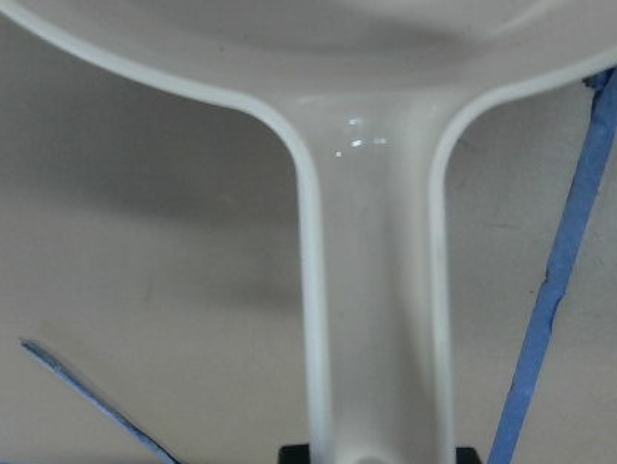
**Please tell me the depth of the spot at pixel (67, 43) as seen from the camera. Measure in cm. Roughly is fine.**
15 centimetres.

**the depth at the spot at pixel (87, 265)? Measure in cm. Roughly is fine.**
25 centimetres.

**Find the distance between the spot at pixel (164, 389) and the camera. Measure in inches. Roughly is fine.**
11 inches.

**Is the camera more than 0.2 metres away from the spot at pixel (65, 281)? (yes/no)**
Yes.

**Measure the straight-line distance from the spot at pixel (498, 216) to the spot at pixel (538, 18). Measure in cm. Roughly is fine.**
8 centimetres.

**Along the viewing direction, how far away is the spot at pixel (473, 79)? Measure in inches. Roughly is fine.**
6 inches.

